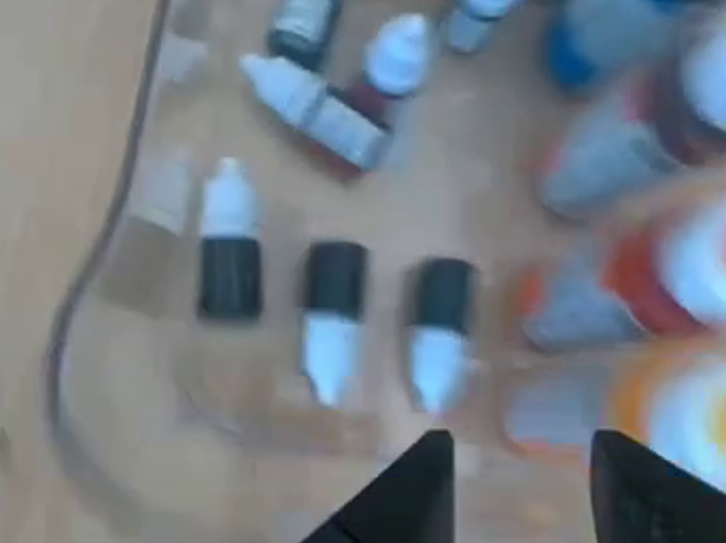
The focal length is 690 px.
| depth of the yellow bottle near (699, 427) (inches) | 5.8 |
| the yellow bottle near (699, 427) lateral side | right |
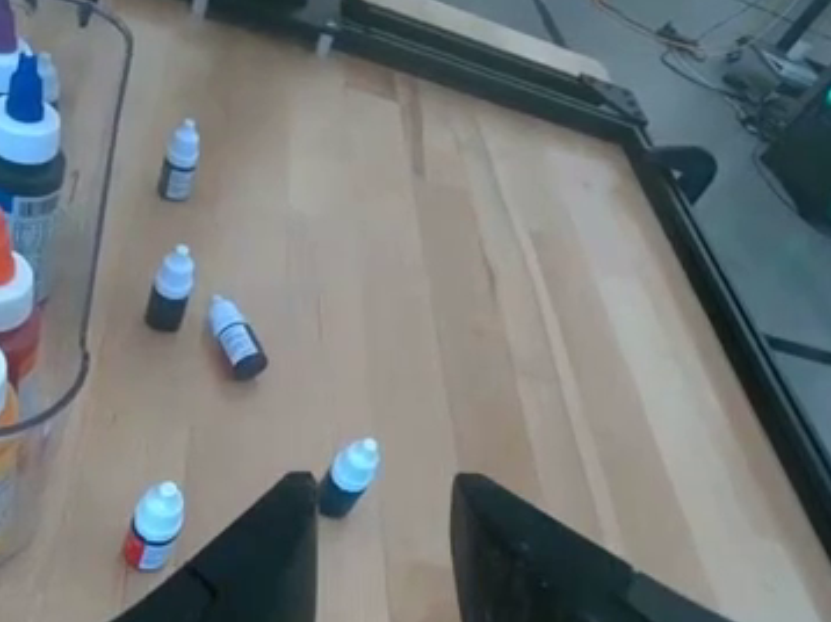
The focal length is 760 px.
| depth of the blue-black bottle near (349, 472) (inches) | 12.6 |
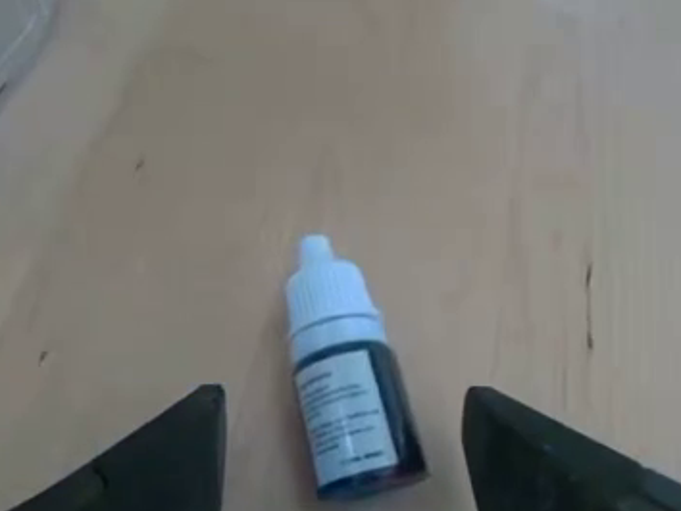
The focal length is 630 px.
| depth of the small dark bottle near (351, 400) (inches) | 3.9 |
